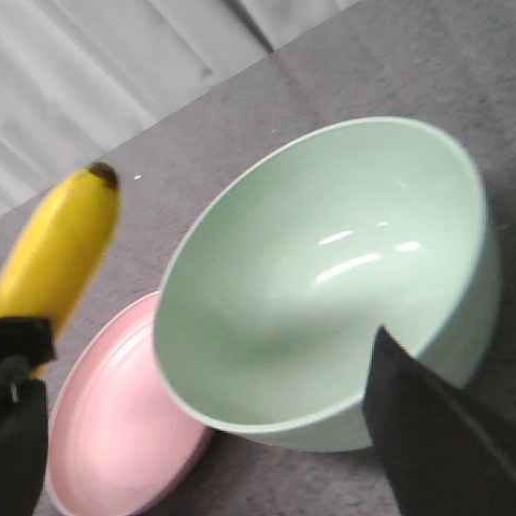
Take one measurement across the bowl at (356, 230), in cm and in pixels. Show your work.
Actual span ≈ 17.7 cm
Opposite edges: (172, 395), (484, 193)
Span in pixels = √((484 − 172)² + (395 − 193)²) = 372 px
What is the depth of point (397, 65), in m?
0.510
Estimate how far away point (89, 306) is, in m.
0.621
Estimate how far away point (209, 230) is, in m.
0.367
